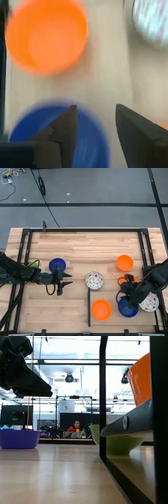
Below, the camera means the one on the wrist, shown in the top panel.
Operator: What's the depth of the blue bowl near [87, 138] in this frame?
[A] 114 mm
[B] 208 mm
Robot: B
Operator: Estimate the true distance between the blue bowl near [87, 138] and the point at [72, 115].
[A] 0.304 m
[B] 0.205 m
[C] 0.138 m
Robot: C
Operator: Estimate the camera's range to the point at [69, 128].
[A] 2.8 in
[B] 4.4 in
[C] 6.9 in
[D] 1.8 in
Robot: A
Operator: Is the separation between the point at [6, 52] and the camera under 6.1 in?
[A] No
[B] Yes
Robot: A
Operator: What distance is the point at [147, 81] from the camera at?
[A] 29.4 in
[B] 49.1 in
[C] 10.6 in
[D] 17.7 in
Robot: C
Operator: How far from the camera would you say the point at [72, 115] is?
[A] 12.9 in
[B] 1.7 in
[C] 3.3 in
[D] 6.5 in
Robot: C
